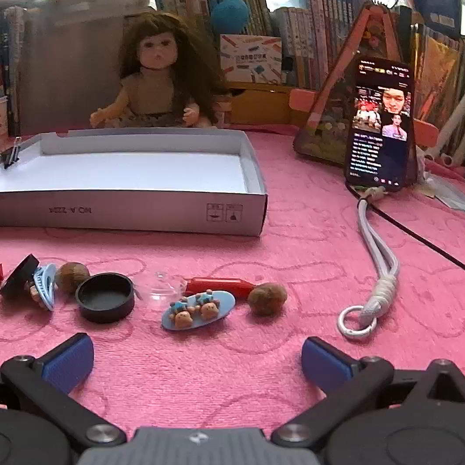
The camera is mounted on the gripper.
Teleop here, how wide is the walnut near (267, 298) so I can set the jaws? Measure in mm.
23 millimeters
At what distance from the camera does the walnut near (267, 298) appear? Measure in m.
0.175 meters
